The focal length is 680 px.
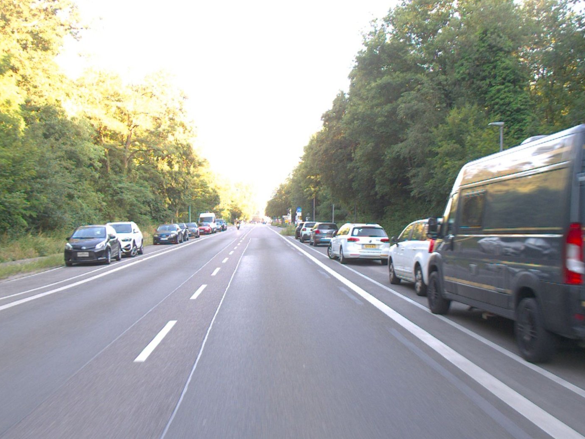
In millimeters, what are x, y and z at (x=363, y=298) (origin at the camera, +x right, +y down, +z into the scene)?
(1467, 1537, 14034)

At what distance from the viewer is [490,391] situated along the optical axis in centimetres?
638

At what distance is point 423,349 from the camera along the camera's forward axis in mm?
8401

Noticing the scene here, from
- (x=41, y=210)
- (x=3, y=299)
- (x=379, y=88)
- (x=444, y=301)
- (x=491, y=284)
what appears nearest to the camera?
(x=491, y=284)

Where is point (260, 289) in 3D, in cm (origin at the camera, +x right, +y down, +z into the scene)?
(-72, 150, 1538)

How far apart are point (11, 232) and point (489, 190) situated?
29938 millimetres

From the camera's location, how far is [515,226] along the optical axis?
8.47 m

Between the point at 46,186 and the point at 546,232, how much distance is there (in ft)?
111

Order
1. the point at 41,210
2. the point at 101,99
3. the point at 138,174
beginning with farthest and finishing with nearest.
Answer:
the point at 138,174, the point at 101,99, the point at 41,210

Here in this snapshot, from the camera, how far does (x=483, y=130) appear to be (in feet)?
110

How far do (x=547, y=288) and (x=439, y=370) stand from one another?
1528mm

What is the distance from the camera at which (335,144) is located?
183 ft

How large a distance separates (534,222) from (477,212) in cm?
249

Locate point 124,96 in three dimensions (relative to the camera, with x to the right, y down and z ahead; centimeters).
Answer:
(-1644, -1147, 6602)

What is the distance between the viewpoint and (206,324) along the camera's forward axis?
10.2 meters

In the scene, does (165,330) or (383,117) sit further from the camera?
(383,117)

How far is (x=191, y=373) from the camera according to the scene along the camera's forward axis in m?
6.97

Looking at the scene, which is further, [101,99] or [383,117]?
[101,99]

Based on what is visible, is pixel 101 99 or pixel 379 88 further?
pixel 101 99

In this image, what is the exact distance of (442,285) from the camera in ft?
37.3

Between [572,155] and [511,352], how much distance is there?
244cm

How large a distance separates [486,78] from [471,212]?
27.8 metres

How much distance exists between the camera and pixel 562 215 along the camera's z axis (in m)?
7.17
